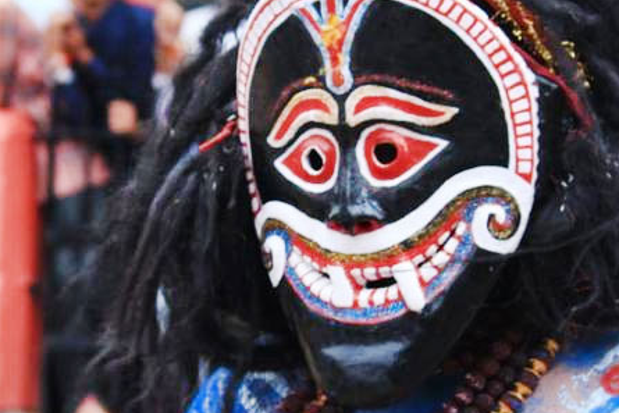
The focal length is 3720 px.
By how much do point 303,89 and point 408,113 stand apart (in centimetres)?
17

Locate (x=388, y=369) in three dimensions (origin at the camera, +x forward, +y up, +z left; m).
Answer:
(4.67, -0.20, -0.10)

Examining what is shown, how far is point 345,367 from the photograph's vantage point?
15.4 feet

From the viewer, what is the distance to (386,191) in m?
4.80

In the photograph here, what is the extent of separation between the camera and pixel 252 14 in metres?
5.03

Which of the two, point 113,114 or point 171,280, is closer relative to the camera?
point 171,280

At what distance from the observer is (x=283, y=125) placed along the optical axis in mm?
4958

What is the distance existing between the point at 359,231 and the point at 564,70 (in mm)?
345

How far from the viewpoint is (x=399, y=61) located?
482 cm

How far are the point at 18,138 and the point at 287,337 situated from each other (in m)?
9.43

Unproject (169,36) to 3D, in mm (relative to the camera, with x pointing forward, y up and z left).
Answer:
(13519, 616, 510)

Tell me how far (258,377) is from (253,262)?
180 millimetres

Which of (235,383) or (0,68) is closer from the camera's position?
(235,383)

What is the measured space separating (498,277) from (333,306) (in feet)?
0.98

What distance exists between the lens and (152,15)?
46.8 feet

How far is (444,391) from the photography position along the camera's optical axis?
4.99 metres

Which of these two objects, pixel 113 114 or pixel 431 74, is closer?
pixel 431 74

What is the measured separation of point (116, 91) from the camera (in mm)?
14389

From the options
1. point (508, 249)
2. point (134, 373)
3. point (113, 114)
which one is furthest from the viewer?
point (113, 114)

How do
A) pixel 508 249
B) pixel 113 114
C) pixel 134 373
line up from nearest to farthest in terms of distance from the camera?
pixel 508 249 < pixel 134 373 < pixel 113 114

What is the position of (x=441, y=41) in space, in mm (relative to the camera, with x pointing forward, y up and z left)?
(4789, 213, -170)

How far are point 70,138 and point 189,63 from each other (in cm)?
899

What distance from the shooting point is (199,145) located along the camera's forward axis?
17.8 feet
